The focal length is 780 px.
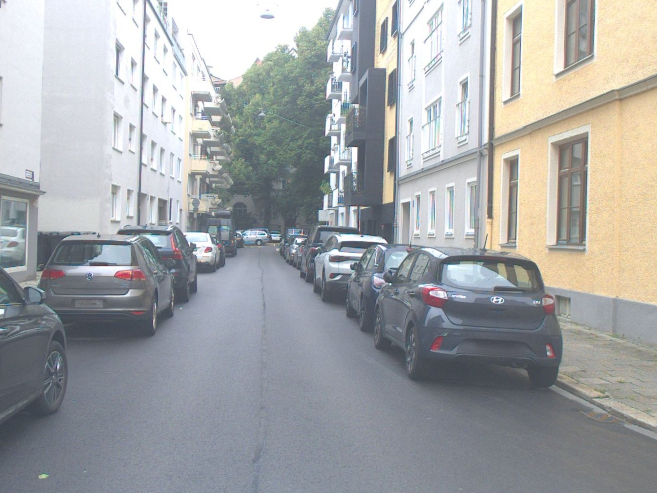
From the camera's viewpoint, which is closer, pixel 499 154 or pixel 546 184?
pixel 546 184

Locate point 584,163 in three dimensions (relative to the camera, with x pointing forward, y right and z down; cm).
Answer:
(1481, 476, -148)

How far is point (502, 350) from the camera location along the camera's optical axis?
8755mm

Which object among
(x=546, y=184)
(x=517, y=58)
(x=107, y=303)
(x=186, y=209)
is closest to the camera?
(x=107, y=303)

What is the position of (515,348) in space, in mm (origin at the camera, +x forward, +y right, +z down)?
(8801, 2063, 1070)

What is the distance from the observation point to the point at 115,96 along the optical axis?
30987mm

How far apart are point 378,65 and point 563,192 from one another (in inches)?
983

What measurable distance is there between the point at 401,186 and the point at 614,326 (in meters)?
19.9

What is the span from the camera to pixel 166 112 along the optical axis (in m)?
45.9

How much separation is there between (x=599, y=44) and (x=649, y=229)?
12.1ft

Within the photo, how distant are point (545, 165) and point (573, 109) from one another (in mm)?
1890

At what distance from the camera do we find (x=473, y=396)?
8474 mm

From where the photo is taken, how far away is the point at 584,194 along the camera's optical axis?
14760 millimetres

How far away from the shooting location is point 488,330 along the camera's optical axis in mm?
8704

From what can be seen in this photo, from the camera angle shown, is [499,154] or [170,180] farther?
[170,180]

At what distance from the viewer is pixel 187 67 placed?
55397mm

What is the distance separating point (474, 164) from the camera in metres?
21.9

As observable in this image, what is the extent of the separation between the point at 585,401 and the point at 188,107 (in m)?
50.1

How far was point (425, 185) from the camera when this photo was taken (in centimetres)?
2808

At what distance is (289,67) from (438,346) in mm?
59135

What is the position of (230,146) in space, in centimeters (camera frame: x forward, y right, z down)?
(7671, -975, -940)

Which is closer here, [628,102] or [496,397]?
[496,397]

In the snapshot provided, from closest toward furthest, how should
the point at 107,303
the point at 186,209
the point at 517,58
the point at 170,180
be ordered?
the point at 107,303, the point at 517,58, the point at 170,180, the point at 186,209
